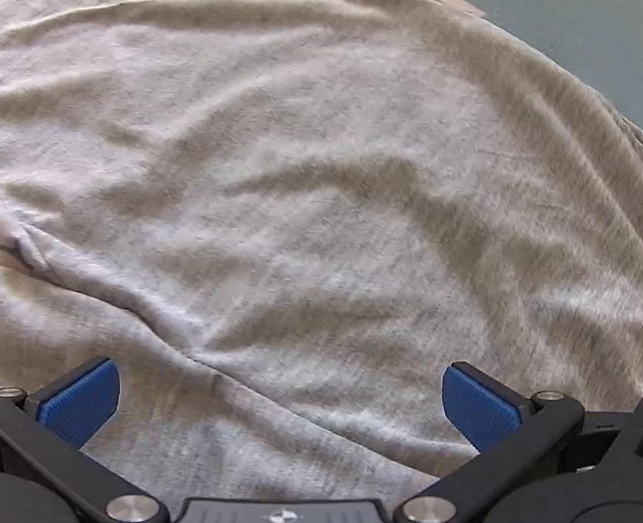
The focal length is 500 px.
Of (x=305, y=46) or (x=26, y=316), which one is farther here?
(x=305, y=46)

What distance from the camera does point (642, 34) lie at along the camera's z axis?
28.6cm

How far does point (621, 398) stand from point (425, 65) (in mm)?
175

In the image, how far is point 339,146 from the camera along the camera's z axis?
0.680 feet

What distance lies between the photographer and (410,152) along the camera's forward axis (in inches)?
8.03

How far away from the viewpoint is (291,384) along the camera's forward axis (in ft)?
0.536

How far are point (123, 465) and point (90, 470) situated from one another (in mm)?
99

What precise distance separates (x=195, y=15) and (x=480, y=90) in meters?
0.161

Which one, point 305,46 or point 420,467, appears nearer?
point 420,467

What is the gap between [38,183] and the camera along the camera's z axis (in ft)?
0.633

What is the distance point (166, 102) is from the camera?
22.2cm

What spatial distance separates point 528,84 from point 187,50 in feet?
0.565

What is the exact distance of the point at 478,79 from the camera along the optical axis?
0.225m

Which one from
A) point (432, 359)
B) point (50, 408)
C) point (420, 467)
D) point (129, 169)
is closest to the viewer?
point (50, 408)

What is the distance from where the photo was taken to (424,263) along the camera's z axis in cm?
18.6

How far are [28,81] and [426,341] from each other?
0.770ft

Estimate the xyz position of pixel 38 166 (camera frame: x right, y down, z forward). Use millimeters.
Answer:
(-128, -43, 201)

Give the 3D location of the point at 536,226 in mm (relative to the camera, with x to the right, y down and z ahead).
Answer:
(87, -14, 190)

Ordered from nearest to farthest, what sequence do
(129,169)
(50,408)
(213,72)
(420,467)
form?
(50,408), (420,467), (129,169), (213,72)

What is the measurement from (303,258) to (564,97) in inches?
5.73

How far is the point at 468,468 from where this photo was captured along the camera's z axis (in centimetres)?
6.9

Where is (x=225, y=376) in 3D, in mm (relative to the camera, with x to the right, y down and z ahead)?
(-31, 37, 159)

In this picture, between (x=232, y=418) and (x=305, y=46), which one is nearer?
(x=232, y=418)
